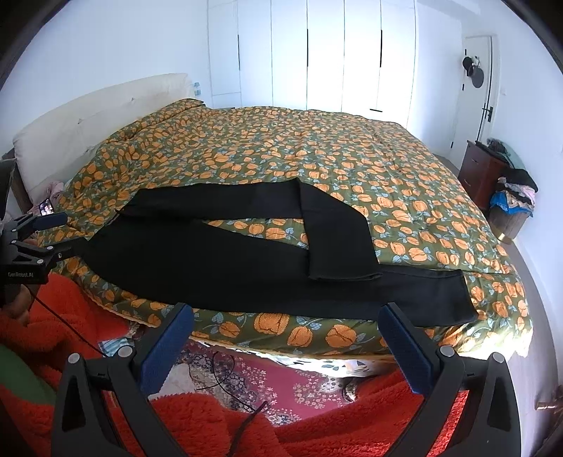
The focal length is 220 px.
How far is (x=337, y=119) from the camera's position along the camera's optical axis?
4.366 ft

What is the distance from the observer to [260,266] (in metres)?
0.386

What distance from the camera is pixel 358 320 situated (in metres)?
0.289

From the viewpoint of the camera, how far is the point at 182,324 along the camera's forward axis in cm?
10.0

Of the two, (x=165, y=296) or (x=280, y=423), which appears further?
(x=280, y=423)

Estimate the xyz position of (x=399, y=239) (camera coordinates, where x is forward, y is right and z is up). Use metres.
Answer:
(0.443, 0.260, 0.006)

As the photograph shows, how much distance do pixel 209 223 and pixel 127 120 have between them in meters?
1.143

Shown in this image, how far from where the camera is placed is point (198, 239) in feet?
1.450

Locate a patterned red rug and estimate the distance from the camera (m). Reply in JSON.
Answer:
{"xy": [267, 372], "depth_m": 0.651}

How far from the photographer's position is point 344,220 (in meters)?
0.477

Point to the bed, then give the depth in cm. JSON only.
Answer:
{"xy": [316, 148], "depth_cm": 85.4}

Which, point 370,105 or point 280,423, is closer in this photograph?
point 280,423

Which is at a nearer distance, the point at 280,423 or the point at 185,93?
the point at 280,423

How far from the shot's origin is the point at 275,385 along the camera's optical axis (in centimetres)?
61.5

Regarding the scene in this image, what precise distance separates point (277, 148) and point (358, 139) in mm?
443

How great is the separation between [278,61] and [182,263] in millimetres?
2469

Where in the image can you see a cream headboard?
[88, 127]

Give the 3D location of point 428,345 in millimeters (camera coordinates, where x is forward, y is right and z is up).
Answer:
(65, 57, -41)

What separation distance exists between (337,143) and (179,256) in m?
0.829

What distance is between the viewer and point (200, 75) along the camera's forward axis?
1.821 meters
